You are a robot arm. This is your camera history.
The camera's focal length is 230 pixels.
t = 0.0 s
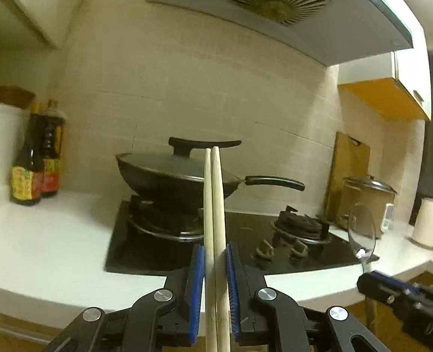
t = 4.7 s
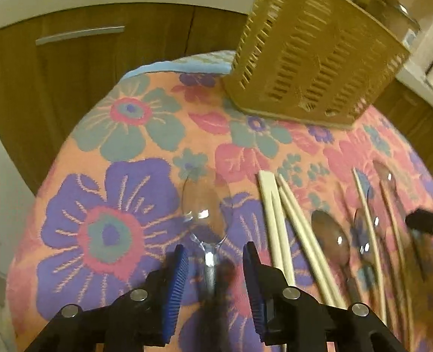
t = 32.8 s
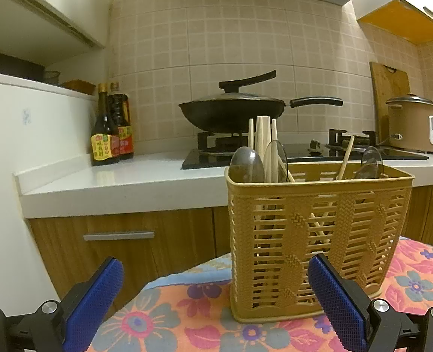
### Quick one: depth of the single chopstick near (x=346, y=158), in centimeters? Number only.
22.7

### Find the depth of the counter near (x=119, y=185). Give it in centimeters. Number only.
35.9

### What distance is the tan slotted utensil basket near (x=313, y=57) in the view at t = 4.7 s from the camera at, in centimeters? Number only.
17.5

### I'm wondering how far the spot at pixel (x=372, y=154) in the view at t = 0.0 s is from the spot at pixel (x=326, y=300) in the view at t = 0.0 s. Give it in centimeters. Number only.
120.6

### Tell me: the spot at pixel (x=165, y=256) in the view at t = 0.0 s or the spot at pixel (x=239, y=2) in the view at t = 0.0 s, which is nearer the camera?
spot at pixel (x=165, y=256) in the view at t = 0.0 s

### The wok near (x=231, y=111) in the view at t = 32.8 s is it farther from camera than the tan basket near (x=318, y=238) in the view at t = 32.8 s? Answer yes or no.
yes

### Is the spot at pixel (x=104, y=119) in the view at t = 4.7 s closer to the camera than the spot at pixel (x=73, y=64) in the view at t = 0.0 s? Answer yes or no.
yes

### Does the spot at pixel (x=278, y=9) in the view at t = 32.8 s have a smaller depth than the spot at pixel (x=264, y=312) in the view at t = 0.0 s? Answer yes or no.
no

